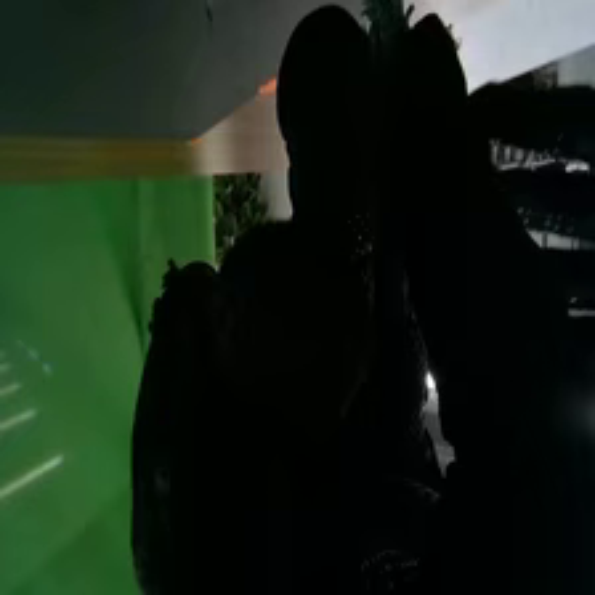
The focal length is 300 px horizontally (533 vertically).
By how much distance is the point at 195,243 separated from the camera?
1.378 m

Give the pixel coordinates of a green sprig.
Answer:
(386, 17)
